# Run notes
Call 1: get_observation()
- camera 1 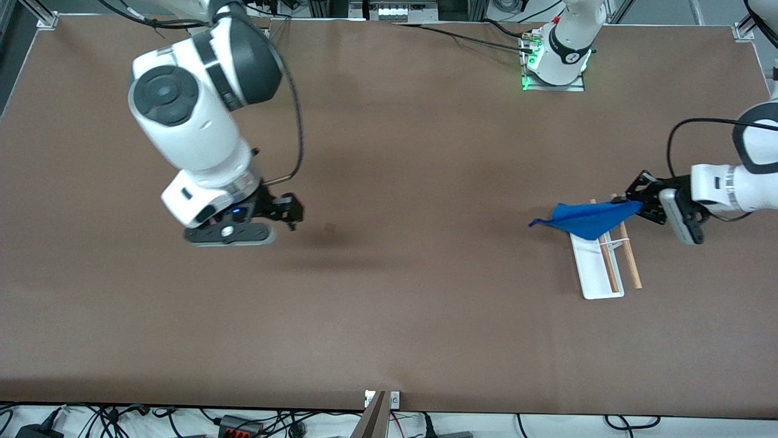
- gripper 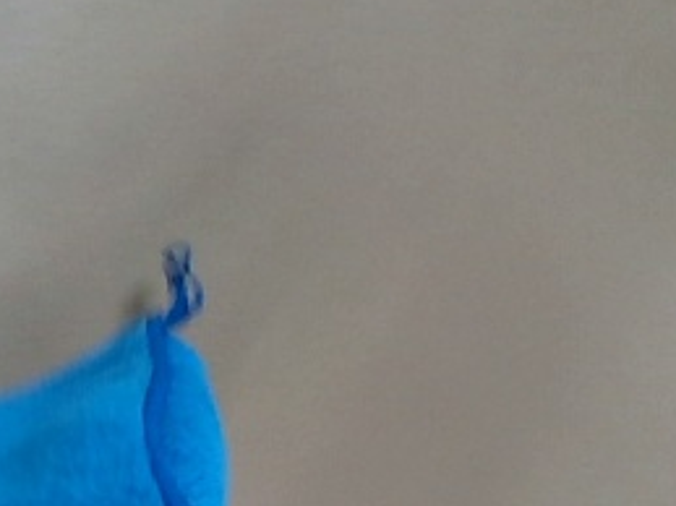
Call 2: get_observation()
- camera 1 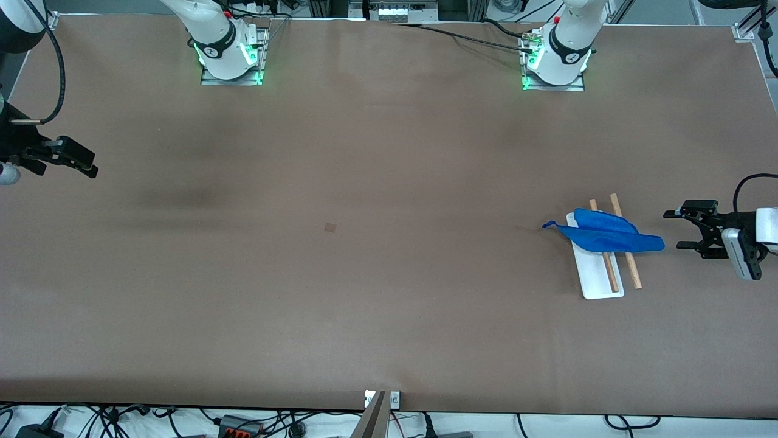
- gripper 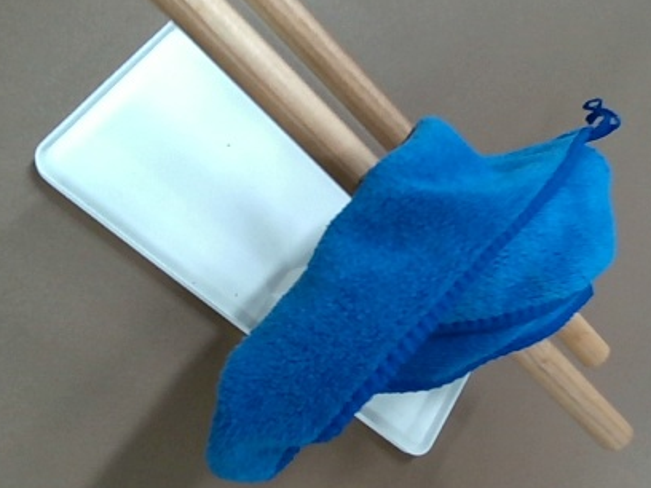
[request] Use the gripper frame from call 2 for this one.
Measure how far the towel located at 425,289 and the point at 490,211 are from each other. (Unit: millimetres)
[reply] 36 mm
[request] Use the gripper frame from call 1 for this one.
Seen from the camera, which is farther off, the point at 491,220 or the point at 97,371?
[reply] the point at 491,220
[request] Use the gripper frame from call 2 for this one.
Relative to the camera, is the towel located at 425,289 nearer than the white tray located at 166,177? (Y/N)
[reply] Y
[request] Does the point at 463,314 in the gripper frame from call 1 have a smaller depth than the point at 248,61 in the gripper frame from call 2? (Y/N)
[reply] N
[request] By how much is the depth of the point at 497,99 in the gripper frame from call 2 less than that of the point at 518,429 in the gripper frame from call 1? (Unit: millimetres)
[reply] 84 mm
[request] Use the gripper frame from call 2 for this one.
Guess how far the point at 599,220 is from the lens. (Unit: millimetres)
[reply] 220 mm
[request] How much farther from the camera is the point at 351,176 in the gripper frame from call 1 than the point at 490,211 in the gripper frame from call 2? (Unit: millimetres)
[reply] 274 mm
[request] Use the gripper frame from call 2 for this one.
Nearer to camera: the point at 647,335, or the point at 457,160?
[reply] the point at 457,160
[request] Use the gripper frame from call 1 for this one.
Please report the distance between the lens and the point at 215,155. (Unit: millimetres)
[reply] 419 mm
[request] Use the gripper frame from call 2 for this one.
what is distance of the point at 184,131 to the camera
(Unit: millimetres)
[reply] 307 mm
